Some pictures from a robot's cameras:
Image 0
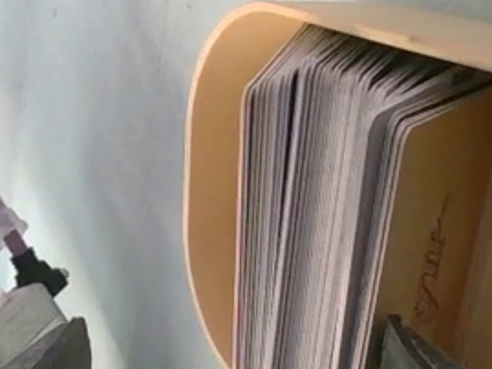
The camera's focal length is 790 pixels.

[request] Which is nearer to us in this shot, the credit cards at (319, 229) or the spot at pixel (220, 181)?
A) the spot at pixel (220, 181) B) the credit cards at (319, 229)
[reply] B) the credit cards at (319, 229)
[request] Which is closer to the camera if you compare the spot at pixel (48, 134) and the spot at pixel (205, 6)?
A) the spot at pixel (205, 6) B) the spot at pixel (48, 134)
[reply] A) the spot at pixel (205, 6)
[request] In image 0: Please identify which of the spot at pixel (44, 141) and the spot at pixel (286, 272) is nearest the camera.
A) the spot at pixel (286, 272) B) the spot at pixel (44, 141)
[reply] A) the spot at pixel (286, 272)
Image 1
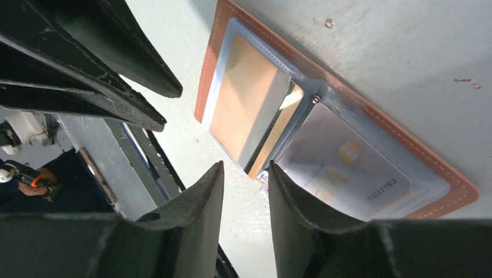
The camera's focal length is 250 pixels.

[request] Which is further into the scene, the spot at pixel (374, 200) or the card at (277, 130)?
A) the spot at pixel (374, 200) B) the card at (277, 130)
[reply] B) the card at (277, 130)
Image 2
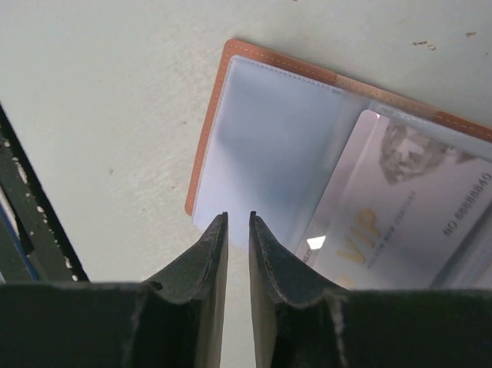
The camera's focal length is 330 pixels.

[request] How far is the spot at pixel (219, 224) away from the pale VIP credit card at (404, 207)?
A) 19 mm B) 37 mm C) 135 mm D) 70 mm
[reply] D) 70 mm
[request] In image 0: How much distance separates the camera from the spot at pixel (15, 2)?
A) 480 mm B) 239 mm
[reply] A) 480 mm
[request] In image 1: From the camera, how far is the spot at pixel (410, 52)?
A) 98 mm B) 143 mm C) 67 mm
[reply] A) 98 mm
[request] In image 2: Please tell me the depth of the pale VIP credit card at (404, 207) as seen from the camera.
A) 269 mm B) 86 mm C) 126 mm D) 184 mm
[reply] C) 126 mm
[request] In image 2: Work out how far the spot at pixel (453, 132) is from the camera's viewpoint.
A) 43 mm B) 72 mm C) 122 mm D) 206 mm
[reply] C) 122 mm
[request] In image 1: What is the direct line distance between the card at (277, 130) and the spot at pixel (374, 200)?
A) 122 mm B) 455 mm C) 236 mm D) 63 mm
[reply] D) 63 mm
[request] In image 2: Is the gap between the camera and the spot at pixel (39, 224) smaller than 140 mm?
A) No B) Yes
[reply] A) No
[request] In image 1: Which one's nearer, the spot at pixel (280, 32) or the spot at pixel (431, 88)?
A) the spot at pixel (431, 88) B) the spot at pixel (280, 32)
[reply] A) the spot at pixel (431, 88)
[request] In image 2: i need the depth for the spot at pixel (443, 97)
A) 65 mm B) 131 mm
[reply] B) 131 mm
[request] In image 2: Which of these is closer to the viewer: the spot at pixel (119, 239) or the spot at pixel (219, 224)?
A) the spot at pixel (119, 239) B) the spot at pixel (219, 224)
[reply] B) the spot at pixel (219, 224)
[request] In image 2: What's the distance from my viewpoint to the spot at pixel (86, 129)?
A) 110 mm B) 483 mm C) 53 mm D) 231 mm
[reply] D) 231 mm
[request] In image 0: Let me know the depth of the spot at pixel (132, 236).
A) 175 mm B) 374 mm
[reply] B) 374 mm
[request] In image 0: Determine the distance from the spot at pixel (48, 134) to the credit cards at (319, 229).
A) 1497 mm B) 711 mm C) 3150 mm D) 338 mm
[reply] D) 338 mm
